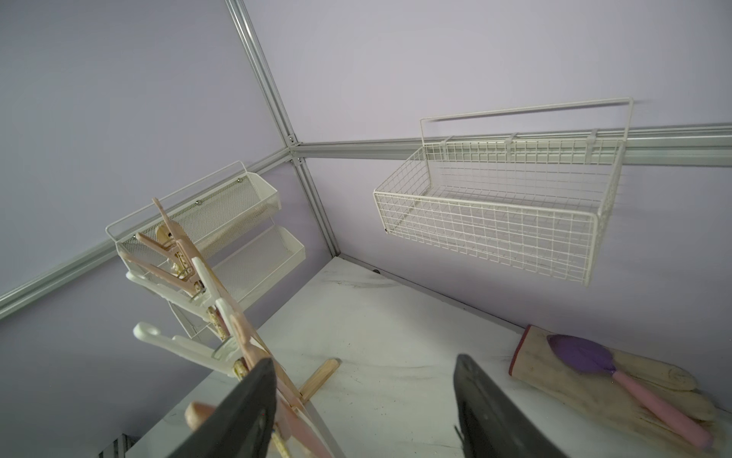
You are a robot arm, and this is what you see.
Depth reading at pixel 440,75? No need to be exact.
about 41 cm
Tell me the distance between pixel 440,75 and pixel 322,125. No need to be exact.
about 36 cm
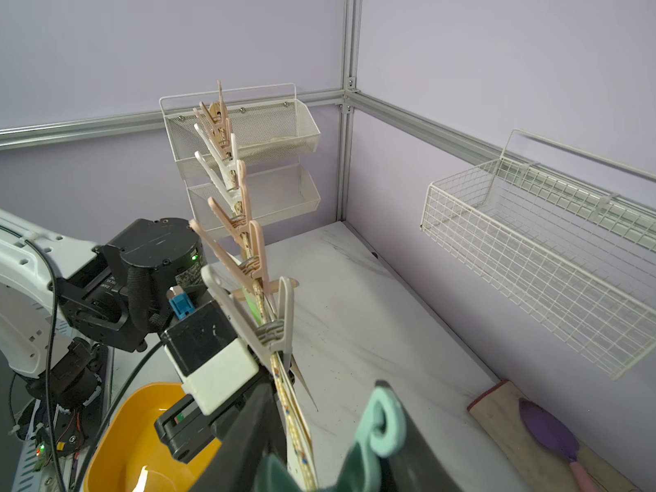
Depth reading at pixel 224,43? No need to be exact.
about 60 cm
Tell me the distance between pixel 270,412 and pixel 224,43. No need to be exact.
about 72 cm
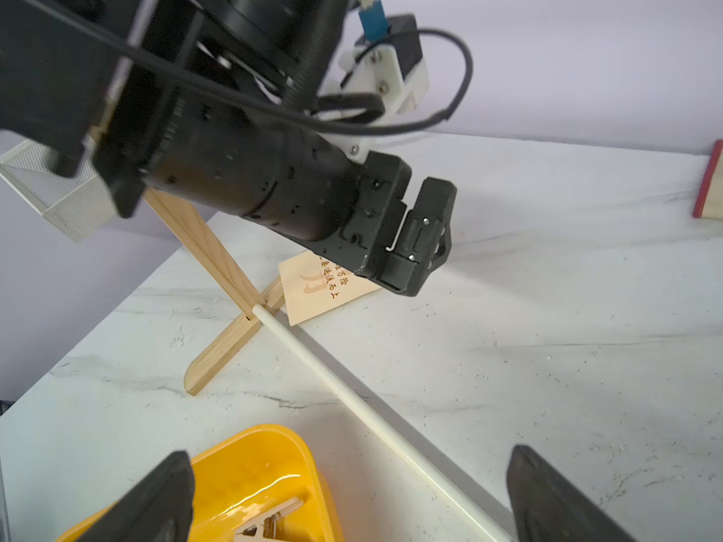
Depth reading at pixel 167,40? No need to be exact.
about 12 cm
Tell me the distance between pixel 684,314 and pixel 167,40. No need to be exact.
about 38 cm
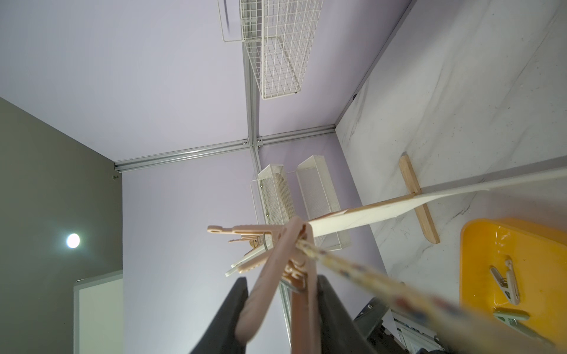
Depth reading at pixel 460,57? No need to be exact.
about 39 cm
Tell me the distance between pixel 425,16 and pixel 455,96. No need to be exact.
about 18 cm
